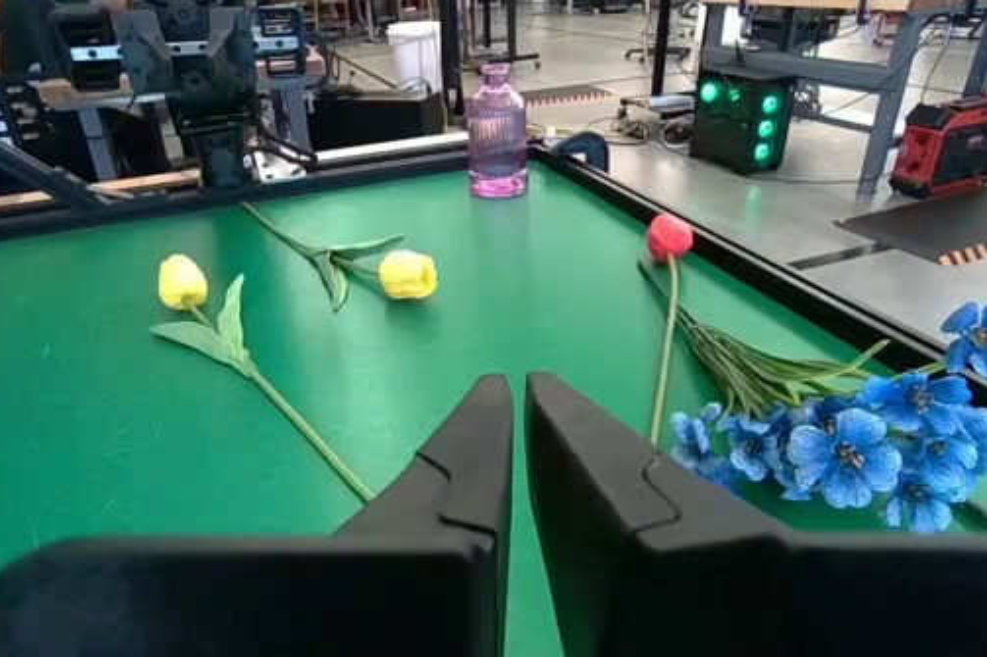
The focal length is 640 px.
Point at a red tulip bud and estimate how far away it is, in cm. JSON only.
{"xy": [668, 232], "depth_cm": 50.8}
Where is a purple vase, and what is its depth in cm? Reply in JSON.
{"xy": [497, 106], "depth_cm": 65.1}
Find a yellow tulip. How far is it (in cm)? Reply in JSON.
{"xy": [405, 271], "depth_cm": 46.7}
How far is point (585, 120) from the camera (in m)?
3.810
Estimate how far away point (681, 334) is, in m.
0.433
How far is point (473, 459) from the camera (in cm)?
7.2
